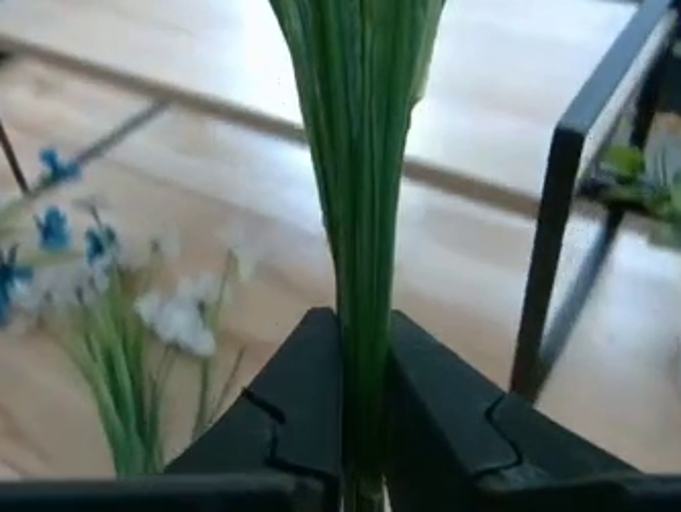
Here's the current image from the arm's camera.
Operator: Where along the depth axis is point (97, 216), counting from the camera, in cm? Leave out the unit.
Robot: 48.6
Operator: distance camera point (174, 158)
Give it in cm. Leave out the unit.
Robot: 53.7
Operator: i need the depth for point (598, 431)
Give it in cm. Leave out the unit.
Robot: 37.8
Operator: Measure point (15, 209) to point (395, 474), straight line. Give it in cm. Leave out the unit.
Robot: 48.3
